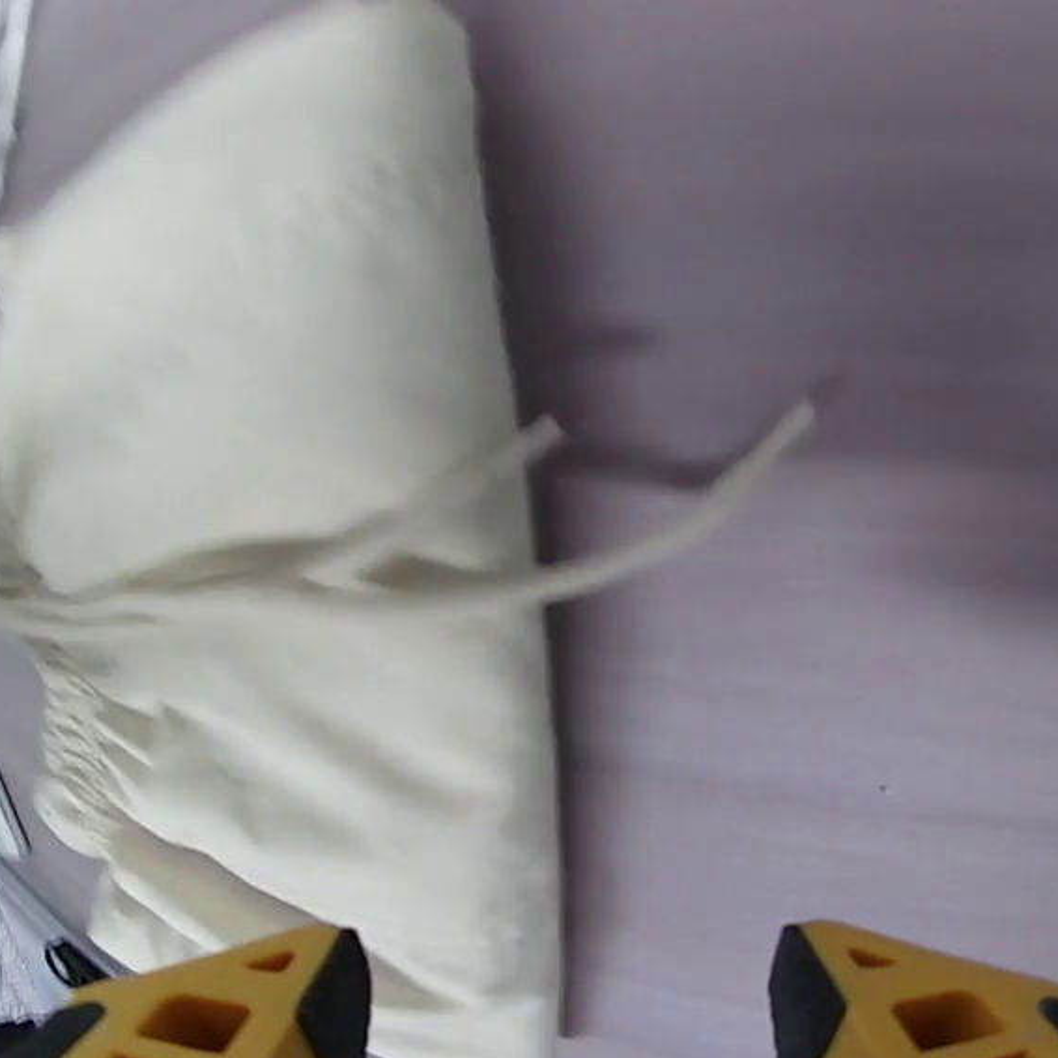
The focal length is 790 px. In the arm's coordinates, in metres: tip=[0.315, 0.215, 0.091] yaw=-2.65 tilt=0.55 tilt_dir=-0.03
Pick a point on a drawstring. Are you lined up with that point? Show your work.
Drawstring: at (449, 589)
Going straight down, the gripper lands at: (771, 750)
Error right in the image: about -0.047 m
Error up in the image: about 0.037 m
Image right, in the arm's axes = (cos(yaw), sin(yaw)) = (cos(-2.65), sin(-2.65)) = (-0.882, -0.472)
Image up, in the arm's axes = (-sin(yaw), cos(yaw)) = (0.472, -0.882)
Move = error right * image right + error up * image up = -0.047 * (-0.882, -0.472) + 0.037 * (0.472, -0.882) = (0.059, -0.010) m
Target = tip + move = (0.315, 0.215) + (0.059, -0.010) = (0.374, 0.205) m
Length of the move = sqrt(0.059^2 + (-0.010)^2) = 0.060 m
Lined up (within 0.02 m)? 0.060 >= 0.02, so no
